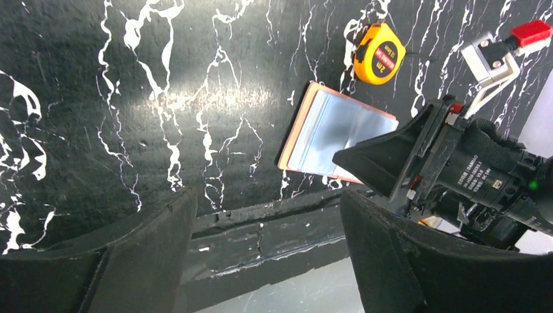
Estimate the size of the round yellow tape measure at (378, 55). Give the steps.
True size ≈ 6.0 cm
Opposite edges: (365, 81), (392, 31)
Size in pixels = √((392 − 365)² + (81 − 31)²) = 57 px
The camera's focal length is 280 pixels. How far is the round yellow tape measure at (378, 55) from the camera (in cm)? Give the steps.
Depth = focal length × true size ÷ size in pixels = 280 × 6.0 ÷ 57 = 29.5 cm
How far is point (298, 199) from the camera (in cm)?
38.0
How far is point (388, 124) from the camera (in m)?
0.376
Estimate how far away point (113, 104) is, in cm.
23.0
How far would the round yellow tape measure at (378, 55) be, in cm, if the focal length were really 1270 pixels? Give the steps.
Depth = focal length × true size ÷ size in pixels = 1270 × 6.0 ÷ 57 = 133.7 cm
